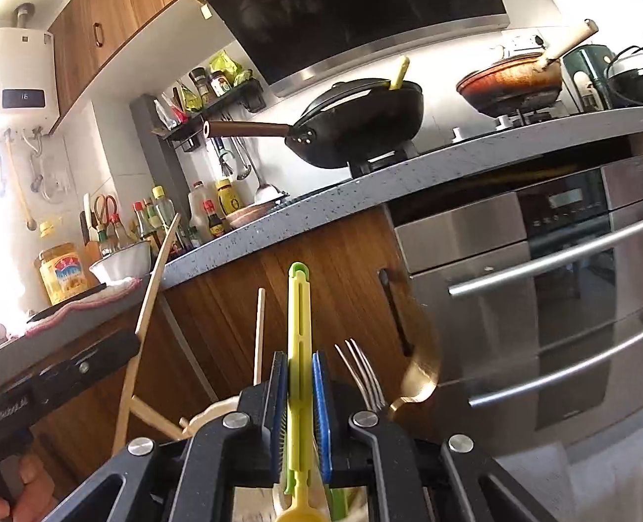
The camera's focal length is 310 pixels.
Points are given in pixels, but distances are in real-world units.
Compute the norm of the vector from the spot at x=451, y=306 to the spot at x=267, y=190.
78.2 cm
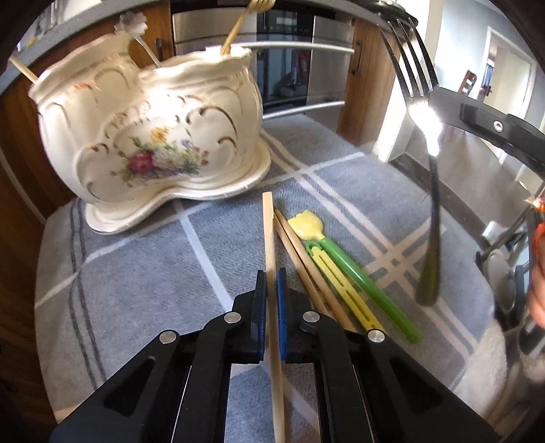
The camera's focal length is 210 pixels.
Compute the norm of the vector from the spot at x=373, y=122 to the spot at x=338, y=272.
109.2 cm
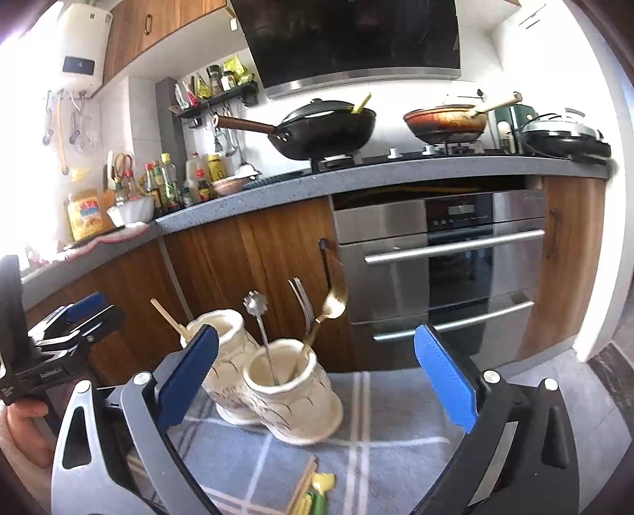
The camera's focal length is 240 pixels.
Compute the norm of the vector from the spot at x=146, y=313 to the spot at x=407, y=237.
65.6 cm
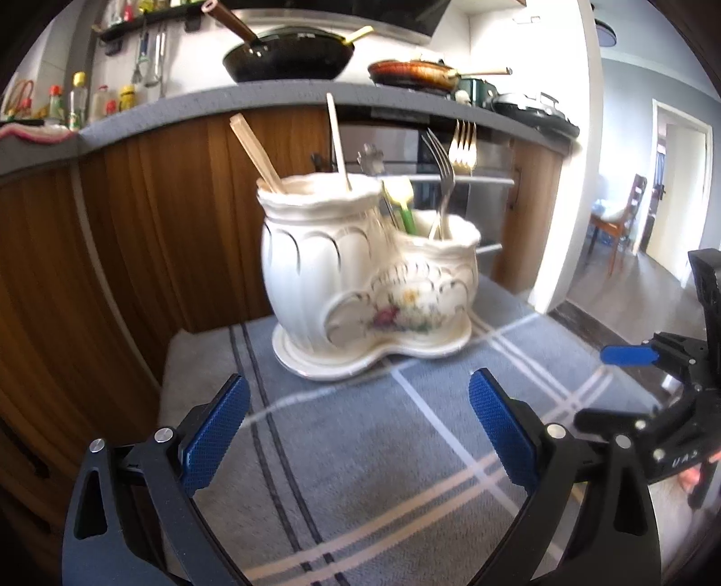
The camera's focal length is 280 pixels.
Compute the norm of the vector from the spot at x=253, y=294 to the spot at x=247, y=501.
44.5 cm
